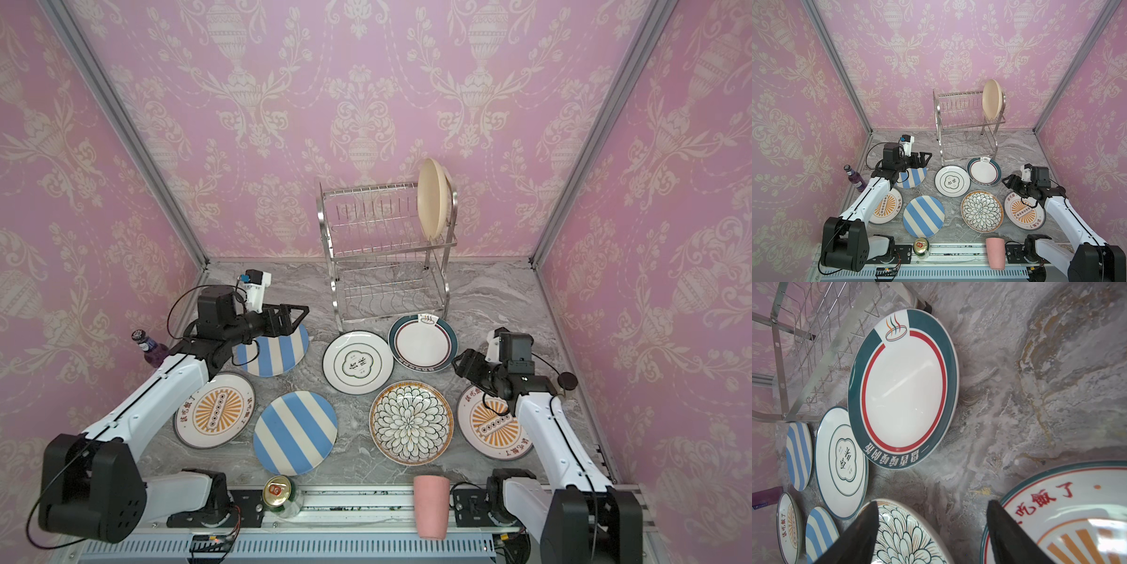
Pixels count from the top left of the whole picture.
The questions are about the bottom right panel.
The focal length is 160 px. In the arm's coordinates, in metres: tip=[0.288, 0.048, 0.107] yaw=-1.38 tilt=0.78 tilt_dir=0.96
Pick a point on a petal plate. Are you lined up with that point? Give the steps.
Petal plate: at (908, 536)
Where the gripper would land, going straight down: (980, 473)
Gap right in the image ≈ -0.102 m
Gap up in the image ≈ -0.093 m
Image right, in the arm's axes = (cos(yaw), sin(yaw)) = (cos(-1.38), sin(-1.38)) = (0.190, -0.982)
Image up, in the arm's axes = (-sin(yaw), cos(yaw)) = (0.982, 0.190)
Move = gap right · image right + gap up · image up = -0.102 · (0.190, -0.982) + (-0.093) · (0.982, 0.190) = (-0.111, 0.082) m
Goal = tip + move = (0.288, 0.048) + (-0.111, 0.082) = (0.177, 0.130) m
Distance to move = √((-0.111)² + 0.082²) = 0.138 m
Lined up (within 0.02 m)? 0.138 ≥ 0.02, so no
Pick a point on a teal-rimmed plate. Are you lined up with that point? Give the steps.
Teal-rimmed plate: at (902, 389)
Where the gripper would land, going straight down: (980, 473)
Gap right in the image ≈ -0.117 m
Gap up in the image ≈ 0.104 m
Image right, in the arm's axes = (cos(yaw), sin(yaw)) = (cos(-1.38), sin(-1.38)) = (0.190, -0.982)
Image up, in the arm's axes = (-sin(yaw), cos(yaw)) = (0.982, 0.190)
Move = gap right · image right + gap up · image up = -0.117 · (0.190, -0.982) + 0.104 · (0.982, 0.190) = (0.080, 0.135) m
Goal = tip + move = (0.288, 0.048) + (0.080, 0.135) = (0.368, 0.183) m
Distance to move = √(0.080² + 0.135²) = 0.157 m
Lined up (within 0.02 m)? 0.157 ≥ 0.02, so no
